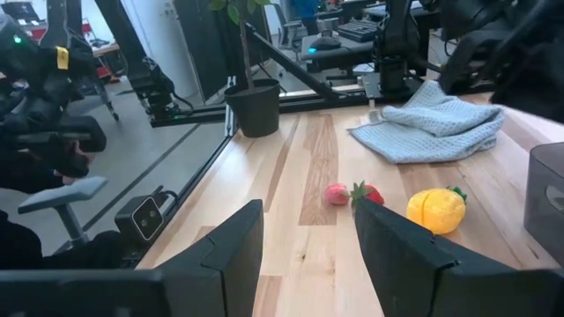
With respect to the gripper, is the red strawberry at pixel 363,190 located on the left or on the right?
right
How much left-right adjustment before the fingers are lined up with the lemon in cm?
14.0 to the right
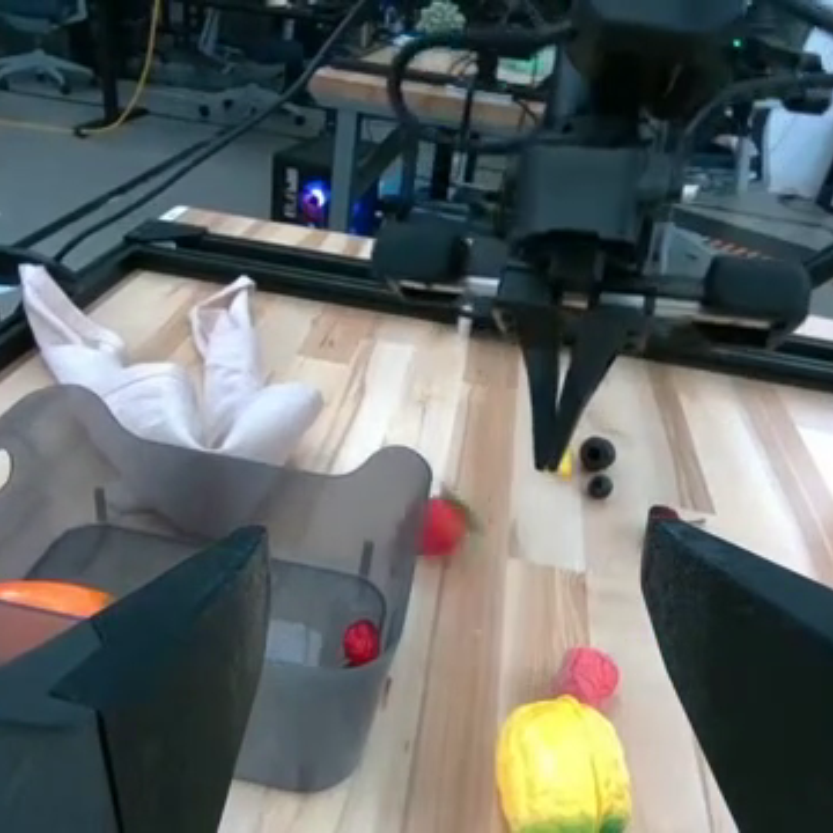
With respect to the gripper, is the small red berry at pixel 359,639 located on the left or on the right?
left
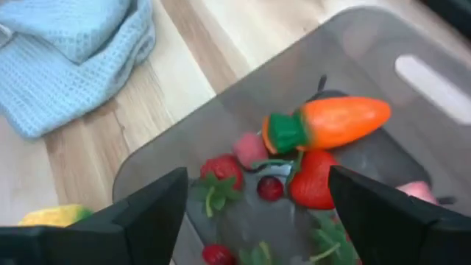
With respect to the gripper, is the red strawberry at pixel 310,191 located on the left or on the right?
right
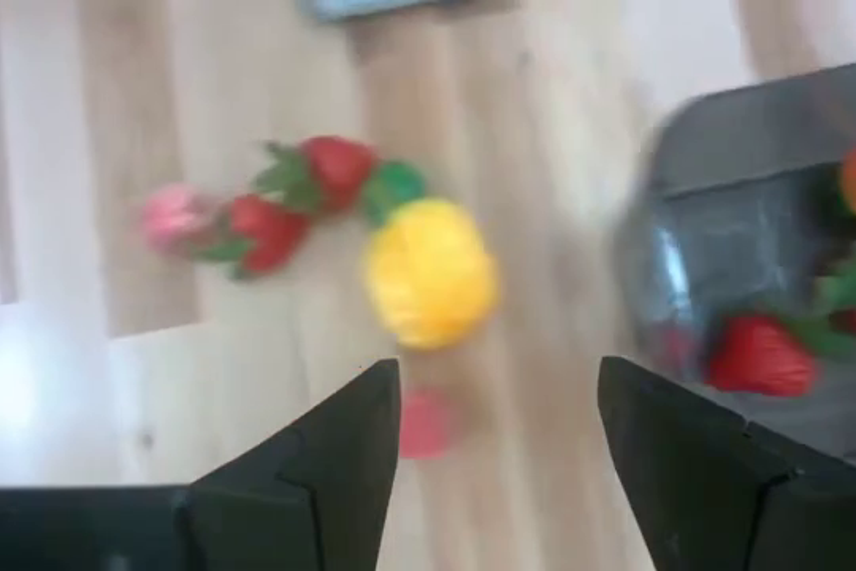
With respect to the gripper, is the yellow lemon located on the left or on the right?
left
